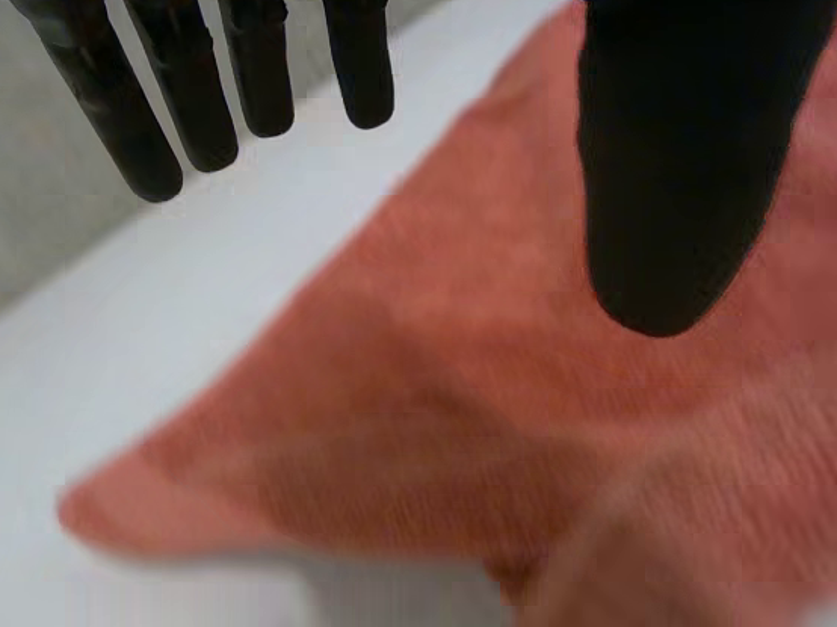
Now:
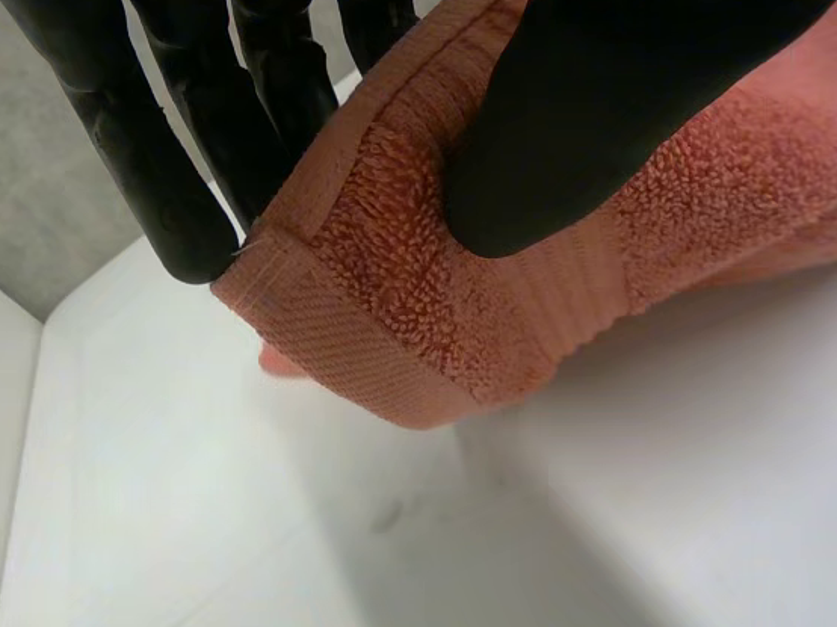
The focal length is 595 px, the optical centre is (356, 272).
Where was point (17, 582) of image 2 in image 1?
out of view
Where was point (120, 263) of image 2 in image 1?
[33, 305]
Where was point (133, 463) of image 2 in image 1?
[2, 553]
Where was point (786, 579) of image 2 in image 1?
out of view
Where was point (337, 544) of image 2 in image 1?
out of view
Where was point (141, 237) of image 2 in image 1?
[59, 277]
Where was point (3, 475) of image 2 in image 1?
out of view
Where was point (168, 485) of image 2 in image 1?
[35, 586]
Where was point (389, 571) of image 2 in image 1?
out of view
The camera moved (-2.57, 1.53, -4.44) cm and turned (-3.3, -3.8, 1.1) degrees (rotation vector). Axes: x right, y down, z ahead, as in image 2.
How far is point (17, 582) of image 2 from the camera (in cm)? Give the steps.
Same point in image 1: out of view, so can't triangulate
Estimated depth ~ 39.1 cm
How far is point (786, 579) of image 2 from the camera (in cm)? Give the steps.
Same point in image 1: out of view, so can't triangulate
Estimated depth ~ 18.0 cm
